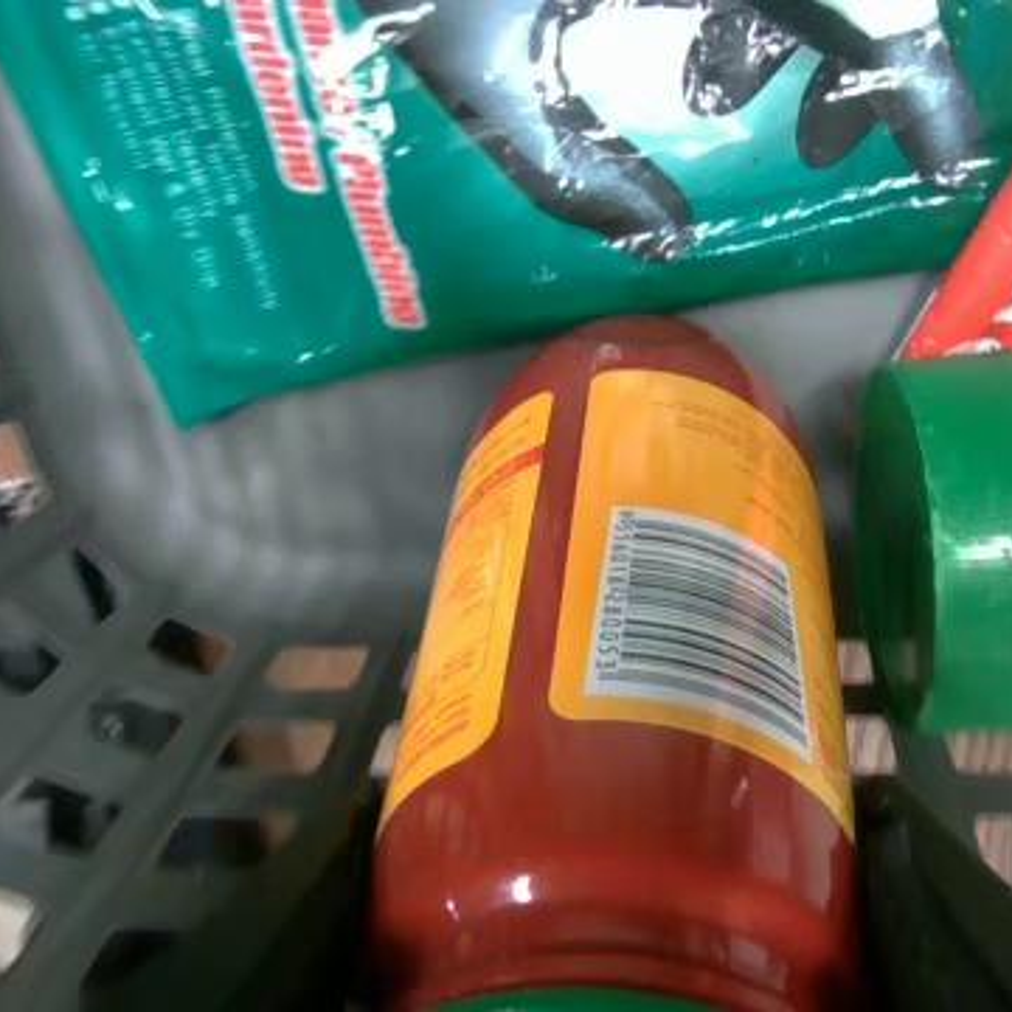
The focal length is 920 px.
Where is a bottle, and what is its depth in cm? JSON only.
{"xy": [614, 844], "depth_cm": 6.9}
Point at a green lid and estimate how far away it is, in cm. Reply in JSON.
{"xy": [971, 479], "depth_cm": 14.1}
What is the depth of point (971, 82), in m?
0.148
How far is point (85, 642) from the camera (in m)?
0.187
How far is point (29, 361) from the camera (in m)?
0.183
